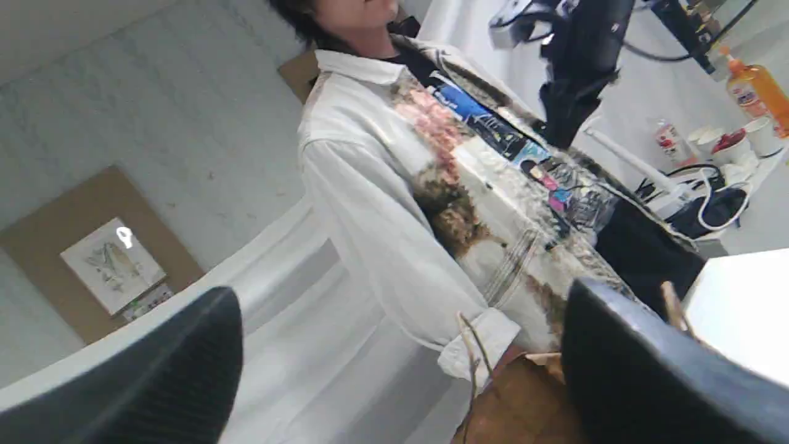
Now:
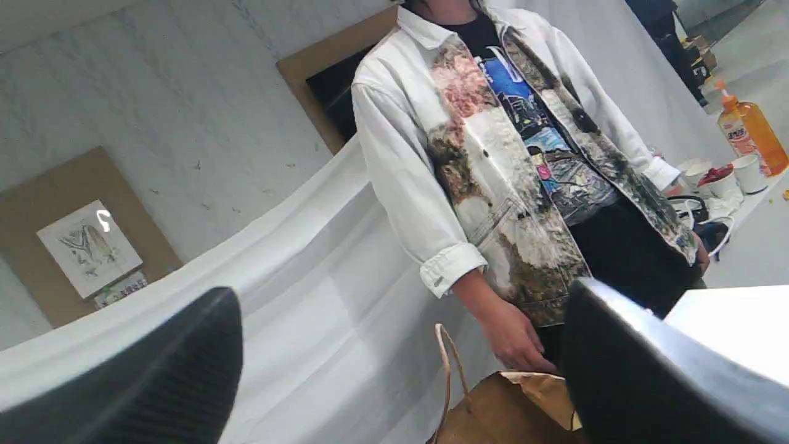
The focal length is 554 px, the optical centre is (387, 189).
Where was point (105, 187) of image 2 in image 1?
[121, 204]
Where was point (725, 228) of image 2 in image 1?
[743, 194]
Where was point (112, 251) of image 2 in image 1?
[135, 267]
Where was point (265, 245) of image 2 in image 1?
[283, 249]
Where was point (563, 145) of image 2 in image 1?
moved
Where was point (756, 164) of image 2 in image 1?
[769, 127]
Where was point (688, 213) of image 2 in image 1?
[704, 182]
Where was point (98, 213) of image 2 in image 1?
[118, 230]
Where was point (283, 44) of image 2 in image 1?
[284, 48]
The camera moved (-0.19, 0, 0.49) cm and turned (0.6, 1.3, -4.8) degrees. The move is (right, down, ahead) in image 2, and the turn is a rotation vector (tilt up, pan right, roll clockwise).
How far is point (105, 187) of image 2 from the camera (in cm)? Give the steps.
Match in image 1: (121, 204)
Lens distortion: small
With the camera's turn undone = (121, 204) rotated by (-0.6, -1.3, 4.8) degrees = (105, 187)
Disparity in x = 105 - 105 = 0 px, too small to triangulate
Depth ≈ 316.9 cm
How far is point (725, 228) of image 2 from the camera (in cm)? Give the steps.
Match in image 1: (743, 194)
Lens distortion: small
With the camera's turn undone = (743, 194) rotated by (-0.6, -1.3, 4.8) degrees = (724, 229)
Disparity in x = 724 - 725 = -1 px, too small to triangulate
Depth ≈ 135.3 cm
